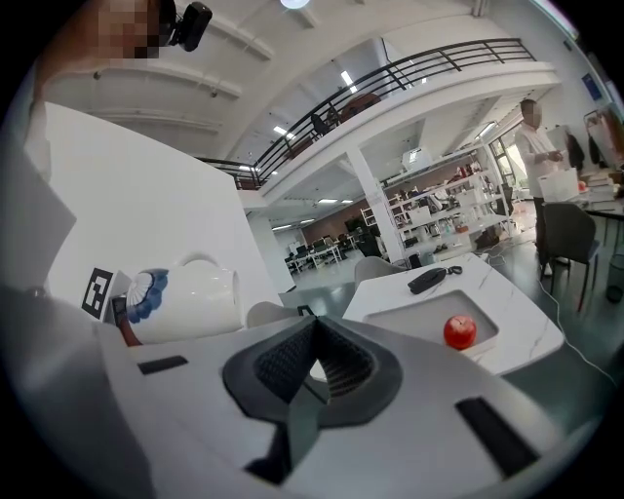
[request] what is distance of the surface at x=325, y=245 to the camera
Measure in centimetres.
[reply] 575.4 cm
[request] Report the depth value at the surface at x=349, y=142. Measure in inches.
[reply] 87.6 in
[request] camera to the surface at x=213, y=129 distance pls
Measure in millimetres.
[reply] 3753 mm
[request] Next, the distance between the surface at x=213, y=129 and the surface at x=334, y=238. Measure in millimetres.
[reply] 6408 mm
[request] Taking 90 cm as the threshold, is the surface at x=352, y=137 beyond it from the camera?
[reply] yes
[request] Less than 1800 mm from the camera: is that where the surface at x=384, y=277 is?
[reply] yes
